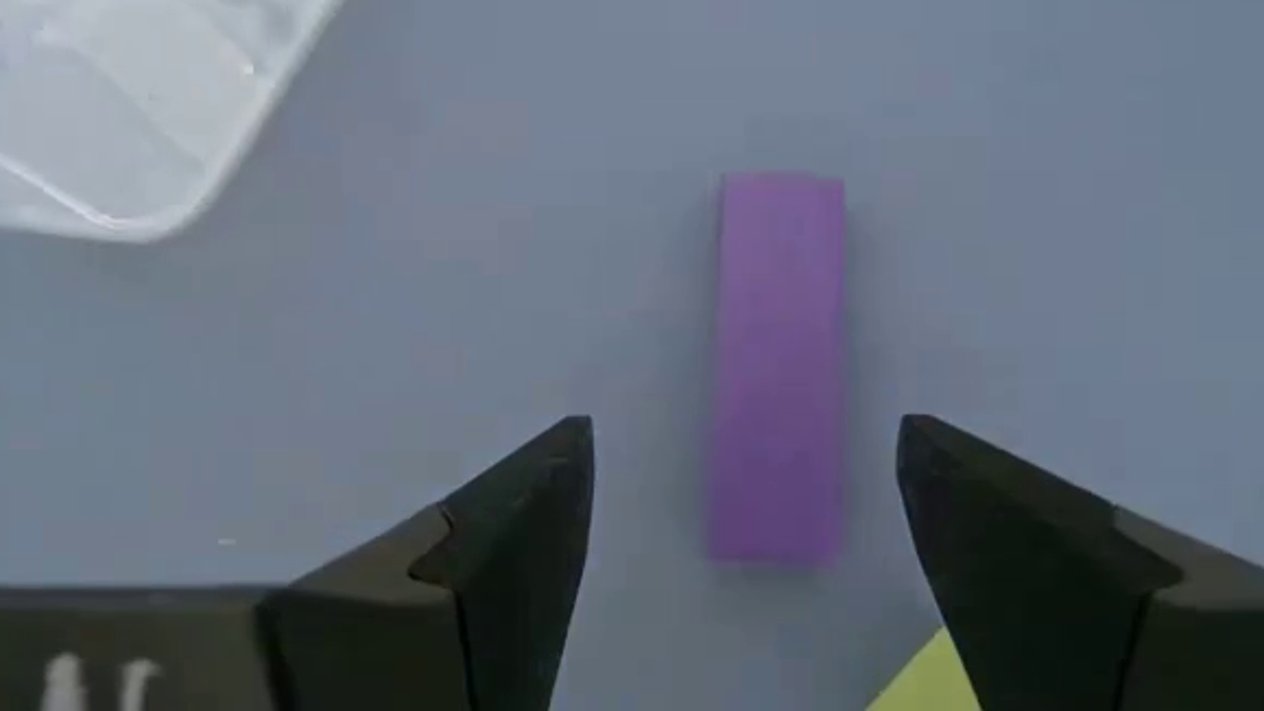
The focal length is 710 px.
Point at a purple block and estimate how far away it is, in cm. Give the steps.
Pixel: (776, 428)
Endpoints: (774, 561), (777, 175)
Size in the image = sqrt((777 - 774)**2 + (561 - 175)**2) = 386 px
True size ~ 7.4 cm
Distance from the camera = focal length * true size / size in the image = 710 * 7.4 / 386 = 13.6 cm
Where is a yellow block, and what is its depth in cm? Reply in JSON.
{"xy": [937, 677], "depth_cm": 13.8}
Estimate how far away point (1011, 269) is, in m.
0.14
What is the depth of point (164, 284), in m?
0.16
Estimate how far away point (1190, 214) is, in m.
0.14
